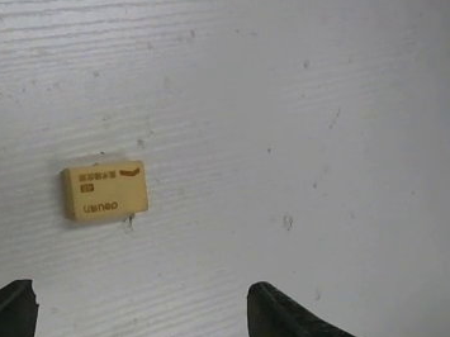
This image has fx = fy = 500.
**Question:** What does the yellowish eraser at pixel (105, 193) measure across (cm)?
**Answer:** Looks like 2.3 centimeters.

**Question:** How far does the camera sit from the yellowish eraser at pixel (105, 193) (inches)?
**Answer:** Roughly 8.0 inches.

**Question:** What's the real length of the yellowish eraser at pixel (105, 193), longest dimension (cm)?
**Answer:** 3.4 centimeters, roughly.

